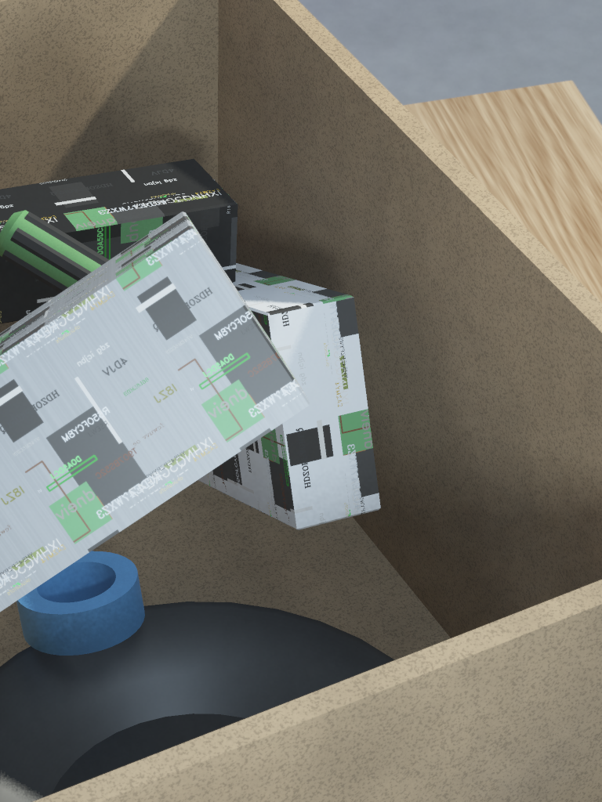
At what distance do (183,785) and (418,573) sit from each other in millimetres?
359

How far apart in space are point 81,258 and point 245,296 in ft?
0.25

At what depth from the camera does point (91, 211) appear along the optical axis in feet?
3.33

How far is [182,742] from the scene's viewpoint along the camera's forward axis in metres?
1.03

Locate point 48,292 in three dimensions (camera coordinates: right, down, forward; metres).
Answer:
(-0.098, -0.042, 1.010)

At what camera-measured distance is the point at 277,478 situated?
100.0 cm

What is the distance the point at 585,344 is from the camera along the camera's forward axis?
900mm

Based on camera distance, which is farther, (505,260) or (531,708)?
(505,260)

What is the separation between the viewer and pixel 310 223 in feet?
3.53

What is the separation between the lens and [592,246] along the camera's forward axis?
4.224 feet

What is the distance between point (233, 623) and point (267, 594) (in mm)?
43

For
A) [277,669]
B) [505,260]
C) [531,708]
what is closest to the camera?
[531,708]

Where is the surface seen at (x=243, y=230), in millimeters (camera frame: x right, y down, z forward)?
(-25, -75, 1142)

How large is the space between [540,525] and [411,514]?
0.11 meters

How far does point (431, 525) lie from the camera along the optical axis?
106.0 cm

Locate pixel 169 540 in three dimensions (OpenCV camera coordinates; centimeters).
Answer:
(-5.6, 6.0, 111.8)

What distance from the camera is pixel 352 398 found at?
993mm

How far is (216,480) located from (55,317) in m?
0.26

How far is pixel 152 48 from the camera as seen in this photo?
1088mm

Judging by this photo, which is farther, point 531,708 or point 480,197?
point 480,197

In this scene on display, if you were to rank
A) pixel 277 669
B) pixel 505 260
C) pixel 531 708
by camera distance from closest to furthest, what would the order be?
pixel 531 708 → pixel 505 260 → pixel 277 669

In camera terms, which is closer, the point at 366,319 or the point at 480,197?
the point at 480,197

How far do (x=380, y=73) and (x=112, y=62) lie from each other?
151.2cm
